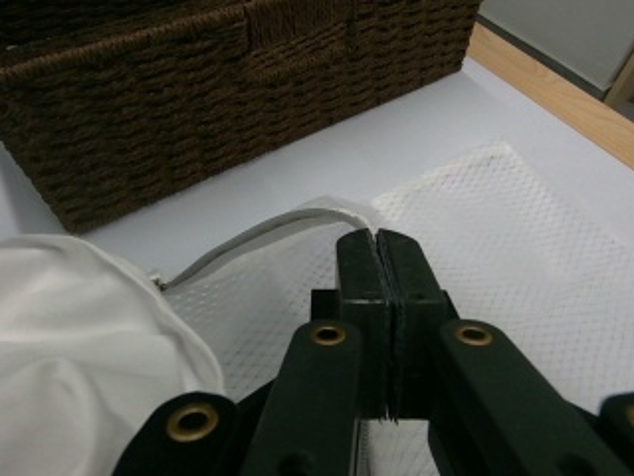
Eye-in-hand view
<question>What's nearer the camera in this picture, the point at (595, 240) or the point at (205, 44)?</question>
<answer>The point at (205, 44) is in front.</answer>
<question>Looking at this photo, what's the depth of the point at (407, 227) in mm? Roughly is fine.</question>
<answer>305 mm.</answer>
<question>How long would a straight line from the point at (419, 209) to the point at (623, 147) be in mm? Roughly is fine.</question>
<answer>Around 222 mm, point to point.</answer>
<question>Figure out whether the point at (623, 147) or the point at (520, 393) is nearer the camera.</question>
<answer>The point at (520, 393).</answer>
